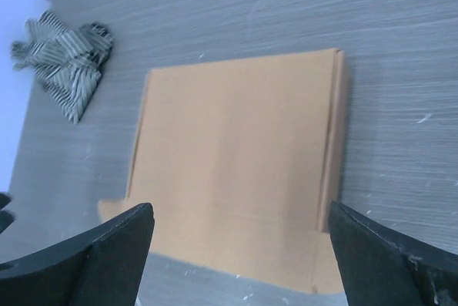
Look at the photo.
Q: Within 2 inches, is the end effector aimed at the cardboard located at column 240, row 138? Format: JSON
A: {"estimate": false}
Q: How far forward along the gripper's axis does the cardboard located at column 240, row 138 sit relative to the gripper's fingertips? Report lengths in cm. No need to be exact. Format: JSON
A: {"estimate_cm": 16}
